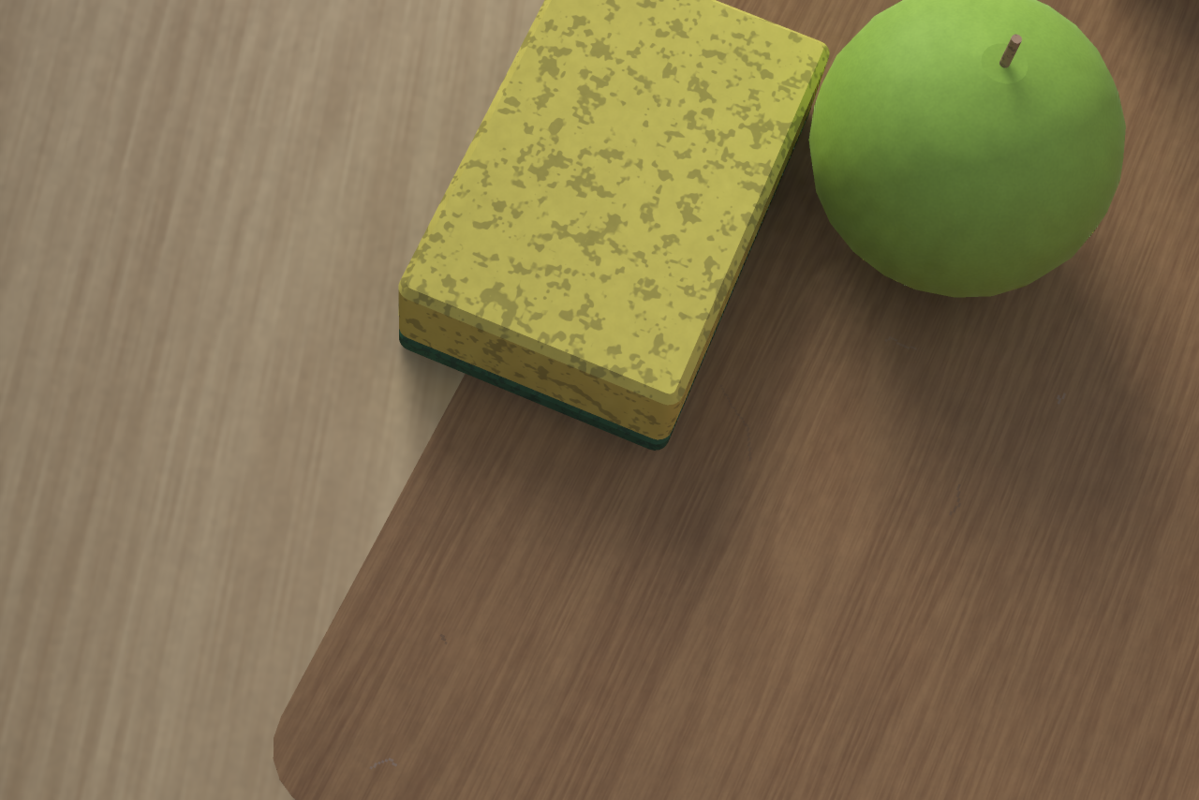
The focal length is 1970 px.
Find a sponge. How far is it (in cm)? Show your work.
Location: (611, 206)
Edges: (475, 136), (749, 253)
Span in the image = √((749 − 475)² + (253 − 136)²) = 298 px
Physical span ≈ 7.4 cm
Distance = focal length × physical span ÷ span in the image = 1970 × 7.4 ÷ 298 = 48.9 cm
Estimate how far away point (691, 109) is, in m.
0.498
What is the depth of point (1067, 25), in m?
0.478
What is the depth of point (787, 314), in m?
0.513
